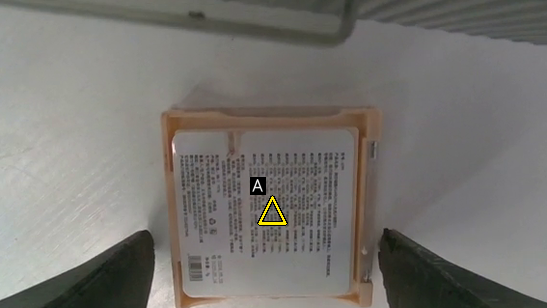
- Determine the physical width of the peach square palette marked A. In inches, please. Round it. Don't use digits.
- Three inches.
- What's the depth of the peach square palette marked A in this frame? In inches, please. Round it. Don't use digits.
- Five inches.
